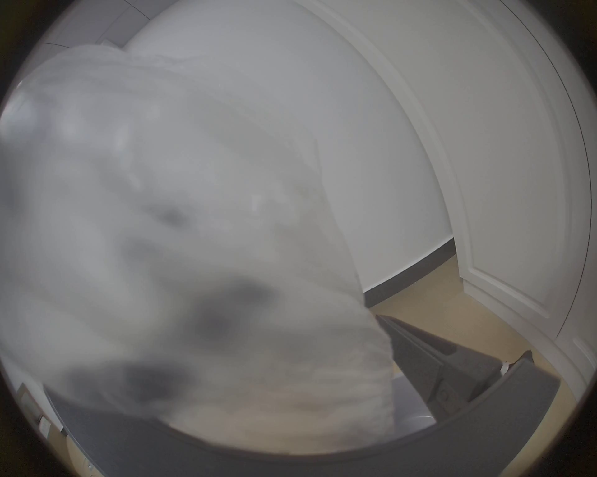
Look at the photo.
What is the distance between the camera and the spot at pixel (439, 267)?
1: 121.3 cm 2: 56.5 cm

2

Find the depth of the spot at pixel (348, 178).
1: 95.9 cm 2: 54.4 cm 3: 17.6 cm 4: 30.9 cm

2

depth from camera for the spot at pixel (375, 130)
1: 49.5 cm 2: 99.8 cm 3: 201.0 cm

1

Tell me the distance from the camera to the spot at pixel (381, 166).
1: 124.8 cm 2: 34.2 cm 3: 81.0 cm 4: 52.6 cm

4

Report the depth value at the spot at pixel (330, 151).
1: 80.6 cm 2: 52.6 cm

2

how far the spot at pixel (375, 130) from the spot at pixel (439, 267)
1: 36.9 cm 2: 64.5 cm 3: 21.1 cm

2

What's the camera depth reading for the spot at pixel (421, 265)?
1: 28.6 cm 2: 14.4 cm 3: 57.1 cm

3

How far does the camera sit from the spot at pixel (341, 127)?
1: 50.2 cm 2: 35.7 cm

1

